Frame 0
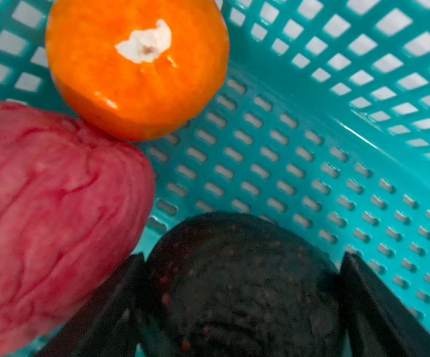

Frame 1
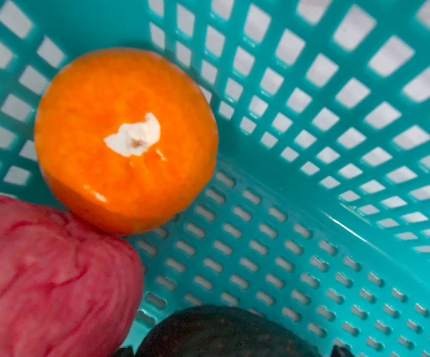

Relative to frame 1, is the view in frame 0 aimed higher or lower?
lower
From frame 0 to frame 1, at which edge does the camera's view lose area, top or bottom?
bottom
